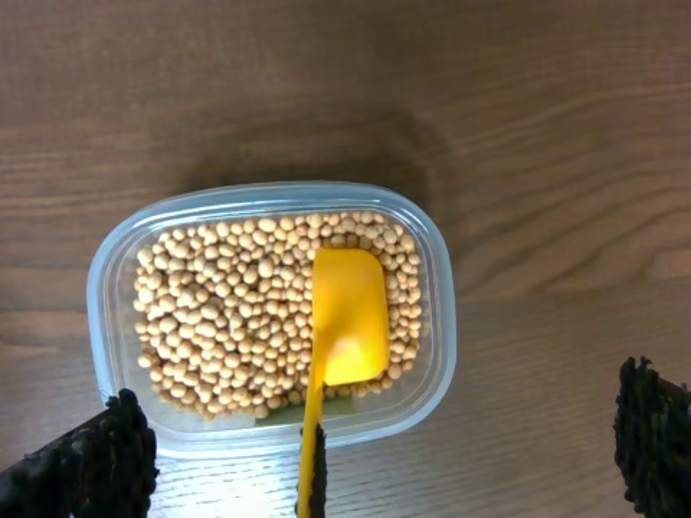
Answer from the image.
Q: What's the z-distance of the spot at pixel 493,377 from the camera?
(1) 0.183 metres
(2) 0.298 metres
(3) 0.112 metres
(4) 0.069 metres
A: 2
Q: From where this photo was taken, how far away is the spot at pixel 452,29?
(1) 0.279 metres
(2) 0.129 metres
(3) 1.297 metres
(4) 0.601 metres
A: 1
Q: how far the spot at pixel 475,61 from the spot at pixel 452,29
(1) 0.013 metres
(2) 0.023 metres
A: 2
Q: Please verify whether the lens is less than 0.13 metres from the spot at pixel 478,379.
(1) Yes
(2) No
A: 2
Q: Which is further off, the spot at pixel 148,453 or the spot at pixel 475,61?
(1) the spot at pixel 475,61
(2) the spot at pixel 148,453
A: 1
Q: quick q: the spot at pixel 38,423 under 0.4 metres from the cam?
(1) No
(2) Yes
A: 2
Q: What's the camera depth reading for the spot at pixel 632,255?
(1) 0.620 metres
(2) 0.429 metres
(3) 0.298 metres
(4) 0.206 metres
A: 3
